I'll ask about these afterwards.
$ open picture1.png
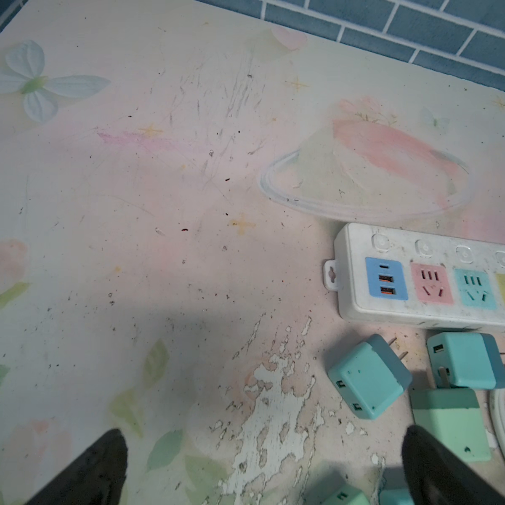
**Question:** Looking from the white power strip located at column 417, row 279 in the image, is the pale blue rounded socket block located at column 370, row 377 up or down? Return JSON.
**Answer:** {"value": "down"}

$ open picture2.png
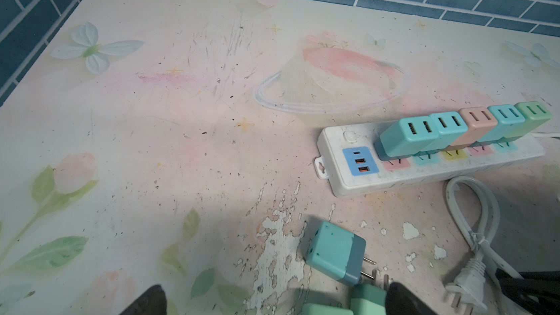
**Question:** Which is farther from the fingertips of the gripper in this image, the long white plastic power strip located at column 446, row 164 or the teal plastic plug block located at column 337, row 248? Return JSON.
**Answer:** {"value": "long white plastic power strip"}

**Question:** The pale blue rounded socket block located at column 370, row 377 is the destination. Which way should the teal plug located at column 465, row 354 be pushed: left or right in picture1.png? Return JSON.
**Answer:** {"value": "left"}

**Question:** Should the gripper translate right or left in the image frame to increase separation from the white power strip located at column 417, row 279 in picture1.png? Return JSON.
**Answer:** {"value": "left"}

